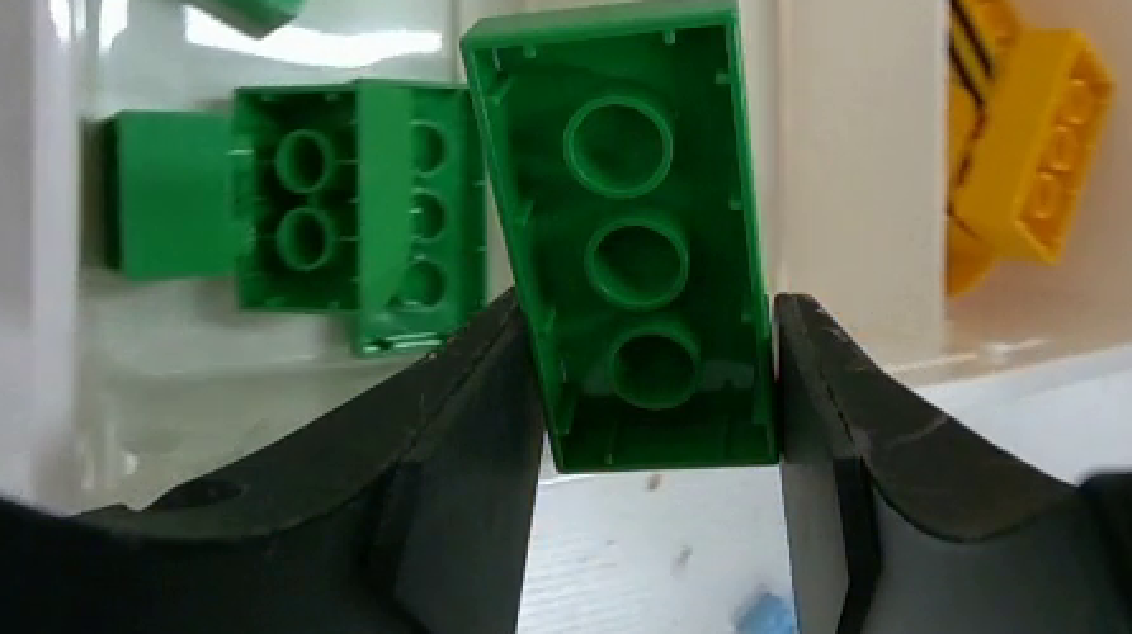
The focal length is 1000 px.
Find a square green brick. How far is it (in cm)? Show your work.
Pixel: (166, 158)
Edges: (165, 113), (171, 278)
Apparent span = sqrt((171 - 165)**2 + (278 - 113)**2) = 165 px
Physical span ~ 3.1 cm
Depth = focal length * physical span / apparent span = 1000 * 3.1 / 165 = 18.8 cm
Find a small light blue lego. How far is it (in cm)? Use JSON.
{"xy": [765, 622], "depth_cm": 30.8}
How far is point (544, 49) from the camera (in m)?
0.116
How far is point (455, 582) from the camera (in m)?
0.086
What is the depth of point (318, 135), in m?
0.200
